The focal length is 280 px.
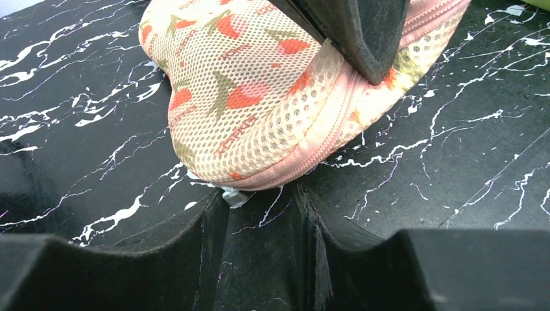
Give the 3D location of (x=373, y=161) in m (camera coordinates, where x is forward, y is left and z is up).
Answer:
(0.184, -0.065, -0.002)

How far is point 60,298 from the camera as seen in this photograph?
38 millimetres

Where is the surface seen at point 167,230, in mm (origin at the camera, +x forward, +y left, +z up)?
(83, 32, -22)

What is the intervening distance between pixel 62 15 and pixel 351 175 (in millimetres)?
404

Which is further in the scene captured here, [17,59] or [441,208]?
[17,59]

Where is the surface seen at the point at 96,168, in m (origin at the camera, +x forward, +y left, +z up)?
(0.206, 0.132, -0.008)

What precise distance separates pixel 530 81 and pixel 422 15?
183 mm

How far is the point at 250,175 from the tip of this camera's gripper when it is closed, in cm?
4.1

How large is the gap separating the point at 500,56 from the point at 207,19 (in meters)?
0.23

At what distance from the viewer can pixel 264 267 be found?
155 mm

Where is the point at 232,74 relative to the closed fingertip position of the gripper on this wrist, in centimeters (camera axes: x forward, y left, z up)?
(0.4, 1.5, 6.3)

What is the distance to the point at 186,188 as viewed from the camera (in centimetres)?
18.8

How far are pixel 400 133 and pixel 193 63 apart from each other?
0.475 ft

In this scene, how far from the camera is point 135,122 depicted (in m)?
0.23

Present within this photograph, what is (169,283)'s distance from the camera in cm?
6.9

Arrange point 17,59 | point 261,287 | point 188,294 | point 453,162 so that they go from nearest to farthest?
point 188,294, point 261,287, point 453,162, point 17,59

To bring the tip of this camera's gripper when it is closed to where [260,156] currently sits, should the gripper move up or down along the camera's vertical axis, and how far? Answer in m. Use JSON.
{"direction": "up", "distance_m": 0.018}

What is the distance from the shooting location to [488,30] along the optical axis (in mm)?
245

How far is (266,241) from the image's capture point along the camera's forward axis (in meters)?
0.16

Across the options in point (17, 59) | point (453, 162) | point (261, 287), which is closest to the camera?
point (261, 287)

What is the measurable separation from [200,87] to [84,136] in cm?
13.3

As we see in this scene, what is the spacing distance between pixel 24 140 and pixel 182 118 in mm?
179

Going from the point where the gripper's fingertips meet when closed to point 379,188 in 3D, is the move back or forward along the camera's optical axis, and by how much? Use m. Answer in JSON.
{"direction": "forward", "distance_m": 0.024}

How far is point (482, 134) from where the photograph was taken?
18.7 cm

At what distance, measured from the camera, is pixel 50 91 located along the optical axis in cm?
26.4

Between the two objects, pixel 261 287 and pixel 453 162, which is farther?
pixel 453 162

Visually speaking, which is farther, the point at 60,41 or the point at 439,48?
the point at 60,41
